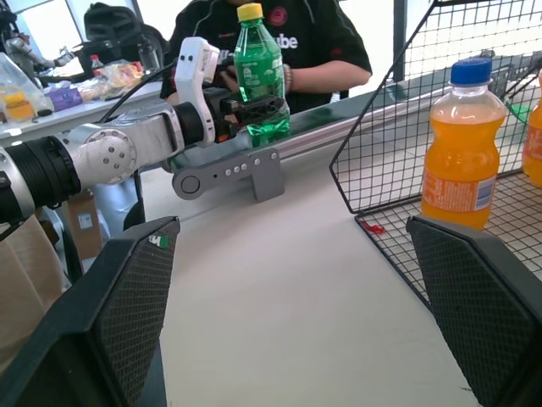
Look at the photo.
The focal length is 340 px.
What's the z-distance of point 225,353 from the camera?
26.3cm

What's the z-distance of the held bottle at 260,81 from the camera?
43.8cm

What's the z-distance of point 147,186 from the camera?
57.2cm

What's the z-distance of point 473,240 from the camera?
7.3cm

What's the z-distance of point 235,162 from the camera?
41.4cm

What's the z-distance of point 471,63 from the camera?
25.7cm

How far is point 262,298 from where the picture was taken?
30.4cm

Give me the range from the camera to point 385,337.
24.8cm

